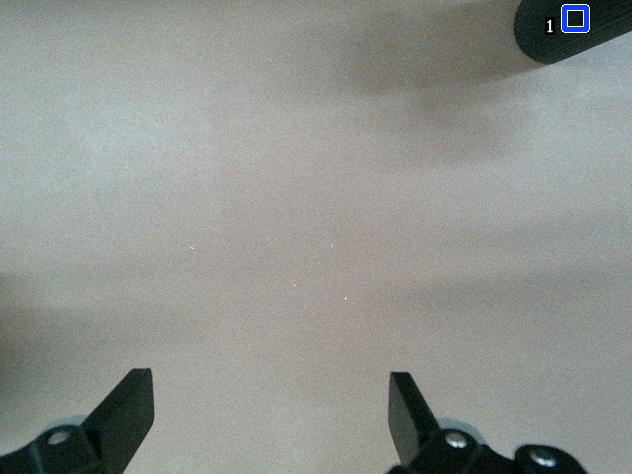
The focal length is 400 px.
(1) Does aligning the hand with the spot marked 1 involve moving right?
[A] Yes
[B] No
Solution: A
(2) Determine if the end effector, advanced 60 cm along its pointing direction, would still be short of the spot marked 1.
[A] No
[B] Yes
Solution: A
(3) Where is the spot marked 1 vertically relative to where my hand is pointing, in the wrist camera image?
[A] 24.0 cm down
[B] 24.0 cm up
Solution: B
